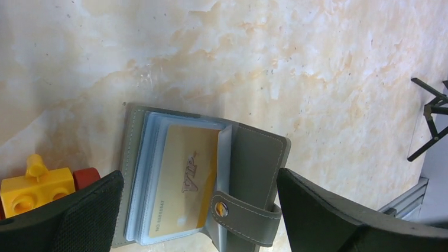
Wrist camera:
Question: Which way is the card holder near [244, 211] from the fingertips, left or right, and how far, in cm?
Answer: It comes to 2.6 cm right.

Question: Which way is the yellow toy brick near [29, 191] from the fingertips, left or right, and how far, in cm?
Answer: It comes to 8.7 cm left.

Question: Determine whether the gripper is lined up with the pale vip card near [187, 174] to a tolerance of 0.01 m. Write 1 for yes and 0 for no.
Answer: 0

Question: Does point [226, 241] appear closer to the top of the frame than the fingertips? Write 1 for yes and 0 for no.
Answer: 0.

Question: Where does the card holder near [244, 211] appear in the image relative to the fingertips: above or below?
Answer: The card holder near [244, 211] appears below the fingertips in the image.

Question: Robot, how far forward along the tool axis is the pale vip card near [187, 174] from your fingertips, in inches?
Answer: It's 0.6 in.

